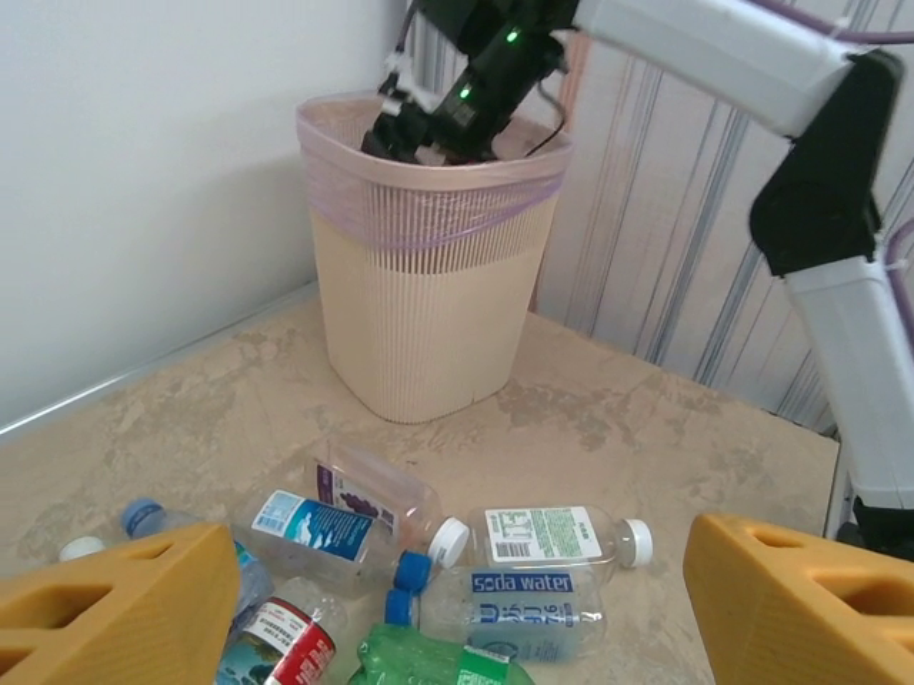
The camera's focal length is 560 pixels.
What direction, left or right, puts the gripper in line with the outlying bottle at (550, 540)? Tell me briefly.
The outlying bottle at (550, 540)? right.
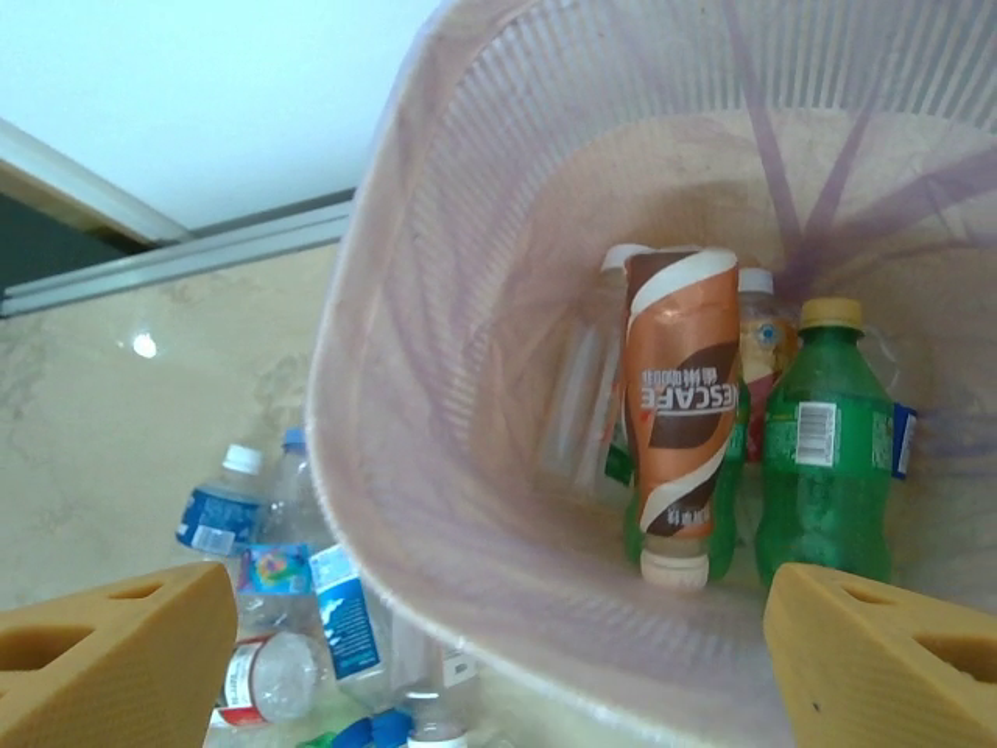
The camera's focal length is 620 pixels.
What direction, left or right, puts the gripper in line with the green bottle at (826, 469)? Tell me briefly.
The green bottle at (826, 469)? right.
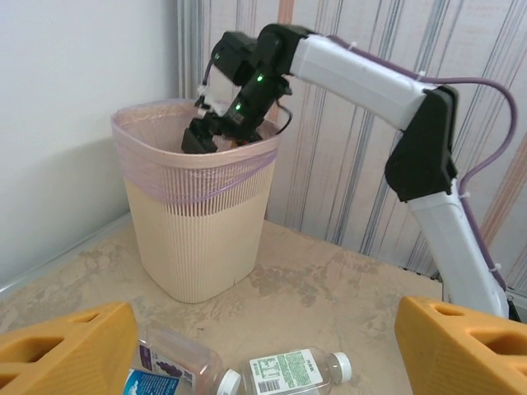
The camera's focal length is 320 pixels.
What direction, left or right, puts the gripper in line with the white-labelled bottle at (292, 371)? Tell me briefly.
The white-labelled bottle at (292, 371)? right.
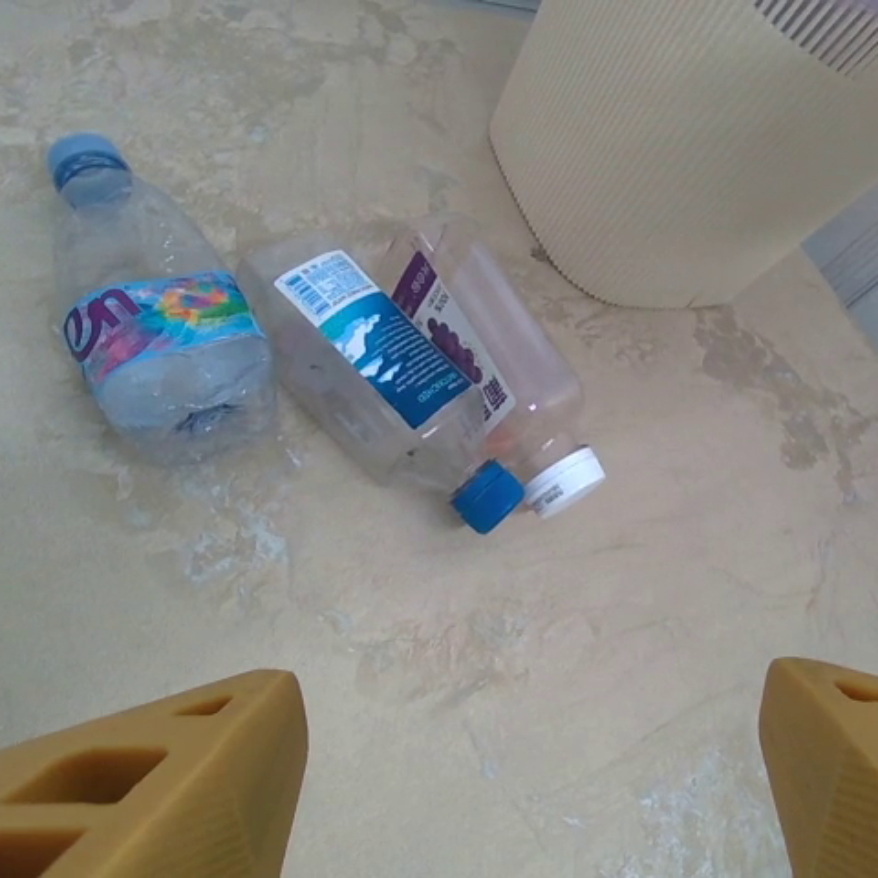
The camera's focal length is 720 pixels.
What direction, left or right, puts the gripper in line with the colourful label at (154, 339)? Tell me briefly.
The colourful label at (154, 339)? left.
